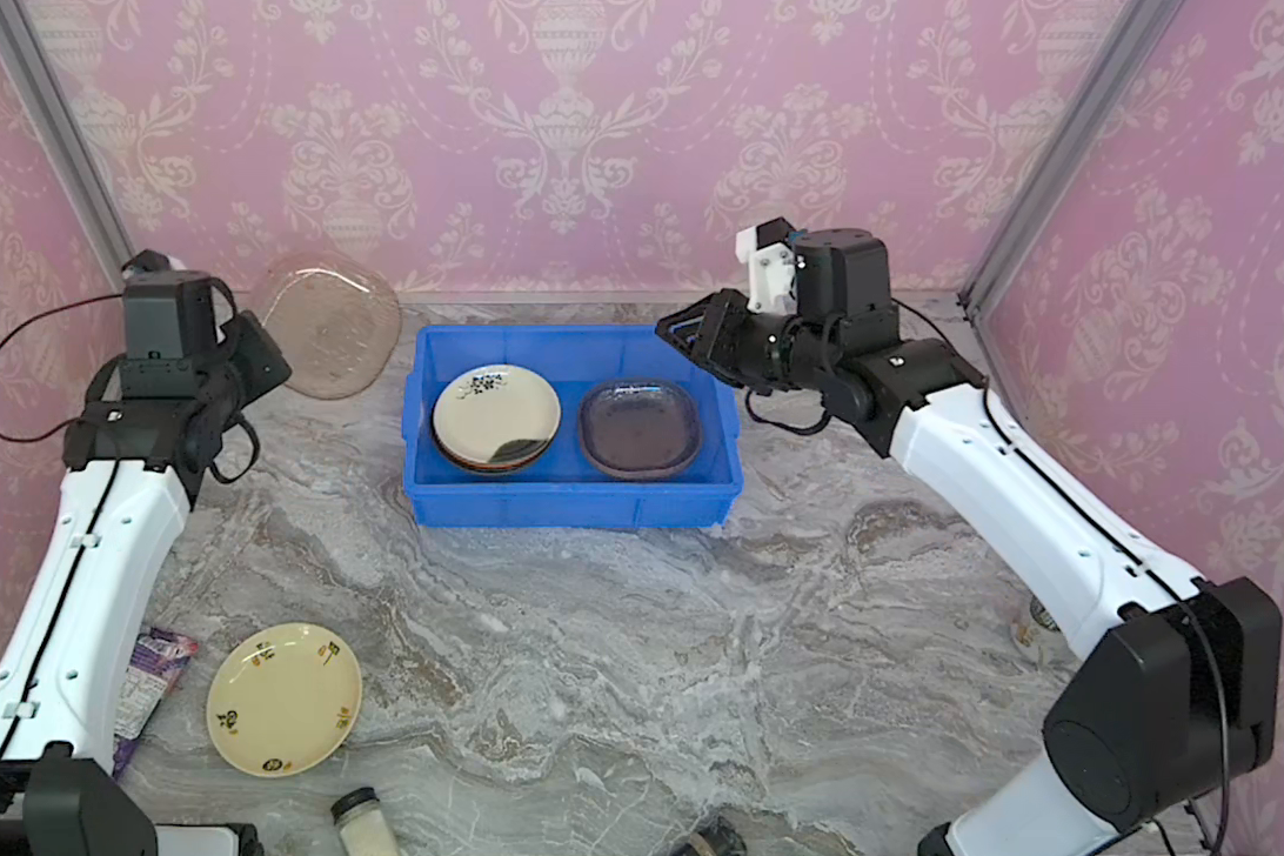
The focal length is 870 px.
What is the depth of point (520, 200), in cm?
114.9
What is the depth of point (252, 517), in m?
1.017
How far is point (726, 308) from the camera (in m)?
0.726
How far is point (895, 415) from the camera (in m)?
0.584
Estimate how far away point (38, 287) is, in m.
1.032
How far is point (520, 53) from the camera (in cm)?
98.4
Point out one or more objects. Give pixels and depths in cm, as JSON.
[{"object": "cream plate black patch", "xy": [495, 415], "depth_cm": 106.4}, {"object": "dark spice jar", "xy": [716, 847], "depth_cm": 76.4}]
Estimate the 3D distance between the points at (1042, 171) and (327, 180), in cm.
89.6
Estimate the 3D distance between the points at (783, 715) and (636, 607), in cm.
17.8
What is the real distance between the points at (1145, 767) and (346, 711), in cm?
65.5
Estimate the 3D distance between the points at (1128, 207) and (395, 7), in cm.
83.8
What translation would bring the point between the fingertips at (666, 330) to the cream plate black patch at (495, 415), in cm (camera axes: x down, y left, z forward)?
9.0, 16.7, 23.1
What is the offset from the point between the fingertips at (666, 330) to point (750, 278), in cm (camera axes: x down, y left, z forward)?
-4.1, -6.0, -7.6
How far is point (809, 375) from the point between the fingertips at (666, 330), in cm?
17.6
